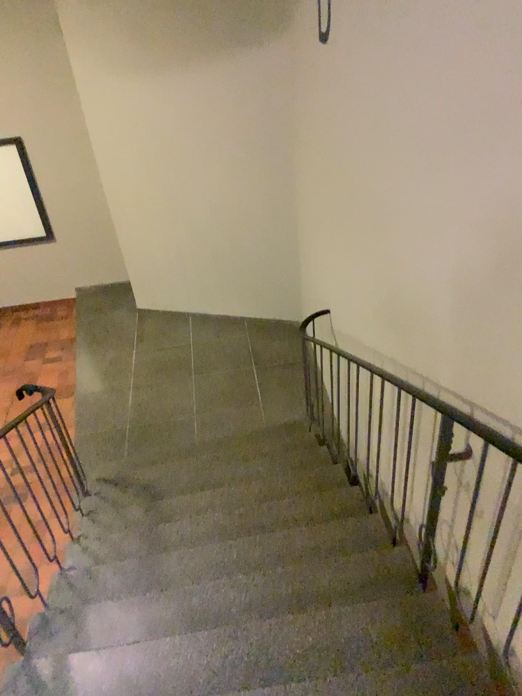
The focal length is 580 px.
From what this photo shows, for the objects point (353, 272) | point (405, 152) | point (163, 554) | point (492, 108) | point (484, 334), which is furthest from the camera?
point (353, 272)

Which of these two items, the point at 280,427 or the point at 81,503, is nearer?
the point at 81,503

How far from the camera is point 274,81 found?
4551 millimetres

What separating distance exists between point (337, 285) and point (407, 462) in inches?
60.7

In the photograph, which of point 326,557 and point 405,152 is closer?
point 405,152

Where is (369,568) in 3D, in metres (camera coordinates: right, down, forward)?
(0.47, 0.97, 2.46)

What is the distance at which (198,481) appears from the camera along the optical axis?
3.71 meters

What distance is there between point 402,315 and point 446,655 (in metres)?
1.29

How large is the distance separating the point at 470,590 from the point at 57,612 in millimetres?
1654

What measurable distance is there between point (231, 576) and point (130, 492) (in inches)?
55.8

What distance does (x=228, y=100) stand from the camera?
4.91 meters

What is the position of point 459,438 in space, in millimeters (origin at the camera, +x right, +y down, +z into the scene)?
(699, 340, 2021)

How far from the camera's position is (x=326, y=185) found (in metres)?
3.64

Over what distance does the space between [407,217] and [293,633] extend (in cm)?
161

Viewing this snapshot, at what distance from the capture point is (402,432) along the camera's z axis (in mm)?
2529

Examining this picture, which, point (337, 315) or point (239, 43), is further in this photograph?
point (239, 43)

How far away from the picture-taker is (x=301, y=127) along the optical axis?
4.12 meters

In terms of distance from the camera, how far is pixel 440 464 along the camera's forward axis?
2.11 meters

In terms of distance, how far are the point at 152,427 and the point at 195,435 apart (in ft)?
1.62

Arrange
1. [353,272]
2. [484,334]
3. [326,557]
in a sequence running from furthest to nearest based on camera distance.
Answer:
[353,272] > [326,557] > [484,334]

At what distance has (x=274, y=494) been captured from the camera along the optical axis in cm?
334

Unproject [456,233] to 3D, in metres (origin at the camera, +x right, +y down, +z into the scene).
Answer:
(0.61, -0.33, 1.79)

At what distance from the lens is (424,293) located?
7.17 ft
